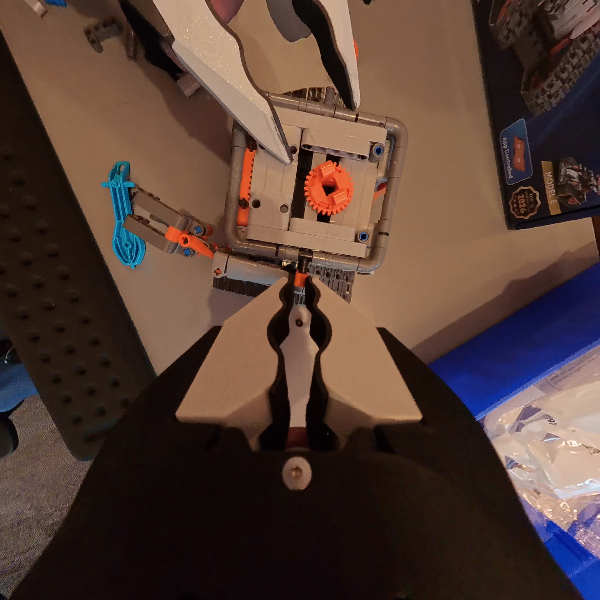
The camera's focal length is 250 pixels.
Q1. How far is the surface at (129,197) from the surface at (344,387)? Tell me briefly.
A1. Roughly 270 mm.

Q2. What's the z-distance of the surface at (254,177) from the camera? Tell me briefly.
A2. 141 mm.

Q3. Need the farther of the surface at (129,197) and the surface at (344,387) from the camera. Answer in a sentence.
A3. I'd go with the surface at (129,197).

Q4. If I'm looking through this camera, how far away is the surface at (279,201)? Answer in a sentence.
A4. The surface at (279,201) sits about 143 mm away.

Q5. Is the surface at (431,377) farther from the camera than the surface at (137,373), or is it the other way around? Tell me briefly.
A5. Farther: the surface at (137,373)

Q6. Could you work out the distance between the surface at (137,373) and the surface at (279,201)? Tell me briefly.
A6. Just about 219 mm.

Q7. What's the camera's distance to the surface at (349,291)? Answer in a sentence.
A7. It's about 178 mm away.

